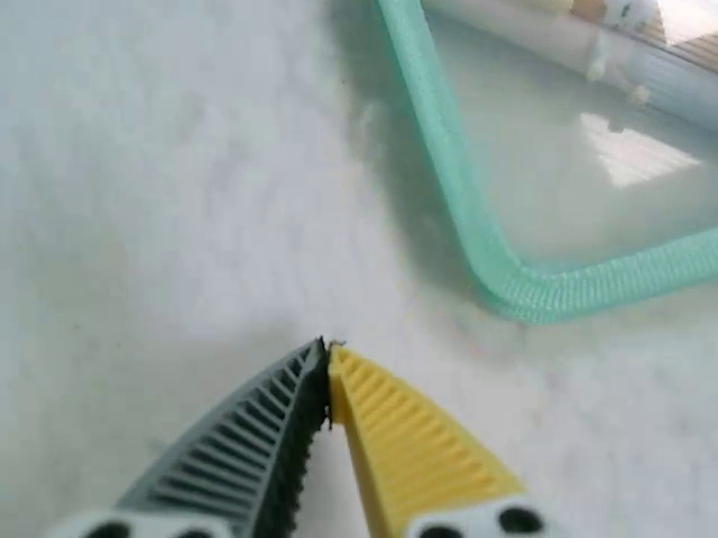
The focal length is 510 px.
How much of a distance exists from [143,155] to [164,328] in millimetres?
57

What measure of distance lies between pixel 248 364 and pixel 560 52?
0.429 ft

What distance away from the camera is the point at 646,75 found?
146mm

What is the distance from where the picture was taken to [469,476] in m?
0.090

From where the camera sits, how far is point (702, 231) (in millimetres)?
137

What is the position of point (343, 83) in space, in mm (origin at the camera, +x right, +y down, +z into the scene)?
(-5, -59, 159)

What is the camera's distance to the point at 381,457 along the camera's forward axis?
0.311 feet

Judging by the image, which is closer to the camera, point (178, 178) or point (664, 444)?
point (664, 444)

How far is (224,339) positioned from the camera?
0.151m

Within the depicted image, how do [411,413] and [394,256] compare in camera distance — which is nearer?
[411,413]

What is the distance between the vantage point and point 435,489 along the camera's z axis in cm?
8.8

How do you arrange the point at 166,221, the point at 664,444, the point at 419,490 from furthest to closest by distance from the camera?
the point at 166,221 > the point at 664,444 > the point at 419,490

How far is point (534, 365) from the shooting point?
0.138 metres

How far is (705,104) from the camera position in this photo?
0.143 meters

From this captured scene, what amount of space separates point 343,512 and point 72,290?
0.107m

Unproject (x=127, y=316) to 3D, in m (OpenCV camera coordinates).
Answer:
(-0.072, 0.014, 0.157)

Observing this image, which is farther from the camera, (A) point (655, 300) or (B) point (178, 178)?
(B) point (178, 178)

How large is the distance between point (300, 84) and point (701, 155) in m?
0.118

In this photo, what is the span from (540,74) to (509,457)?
11.0 cm

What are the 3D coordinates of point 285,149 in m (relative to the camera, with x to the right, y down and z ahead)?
(-0.024, -0.038, 0.159)

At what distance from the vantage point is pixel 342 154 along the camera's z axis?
15.6 centimetres

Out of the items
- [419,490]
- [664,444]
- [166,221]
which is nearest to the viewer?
[419,490]

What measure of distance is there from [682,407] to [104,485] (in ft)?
0.531
